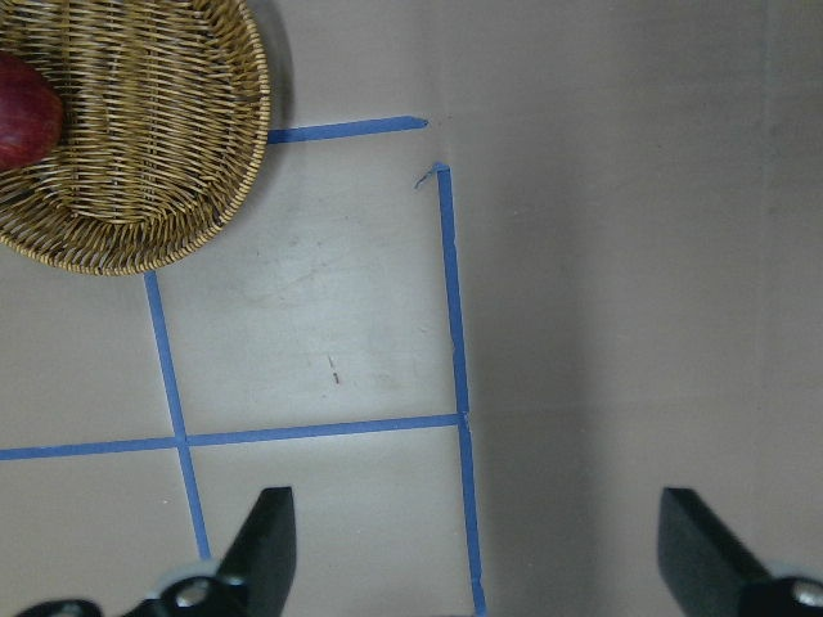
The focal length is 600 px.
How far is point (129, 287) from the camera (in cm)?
48.0
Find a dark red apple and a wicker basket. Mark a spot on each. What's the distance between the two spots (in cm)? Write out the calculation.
Dark red apple: at (30, 102), depth ≈ 39.2 cm
Wicker basket: at (161, 80), depth ≈ 43.4 cm
Difference across the image ≈ 7.4 cm
Depth difference = 43.4 - 39.2 = 4.2 cm
Total distance = √(difference across the image² + depth difference²) = √(7.4² + 4.2²) = 8.5 cm
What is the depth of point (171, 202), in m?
0.46
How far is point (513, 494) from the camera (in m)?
0.53
